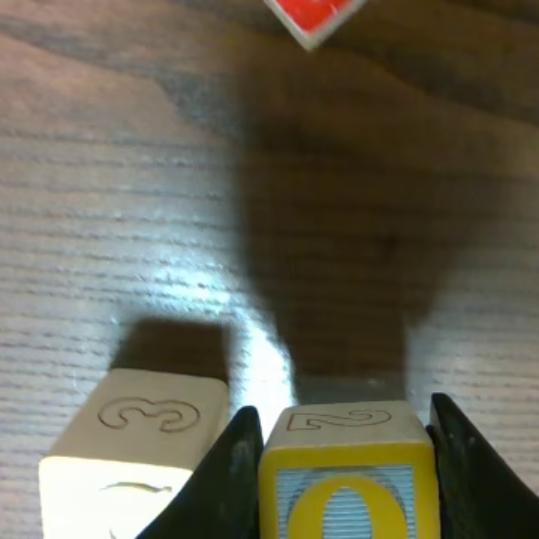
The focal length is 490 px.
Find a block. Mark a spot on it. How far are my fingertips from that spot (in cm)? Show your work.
Where the fingertips would meet: at (330, 445), depth ~ 9.5 cm
Block: at (348, 466), depth ~ 7.8 cm
Ahead = object depth - fingertip depth = 7.8 - 9.5 = -1.7 cm
Right of the fingertips ~ 0.3 cm
Down from the fingertips ~ -0.3 cm
Straight-line distance = sqrt(ahead**2 + right**2 + down**2) = sqrt((-1.7)**2 + 0.3**2 + (-0.3)**2) = 1.8 cm
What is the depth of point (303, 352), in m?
0.115
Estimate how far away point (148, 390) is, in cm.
10.9
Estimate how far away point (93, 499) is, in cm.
9.0
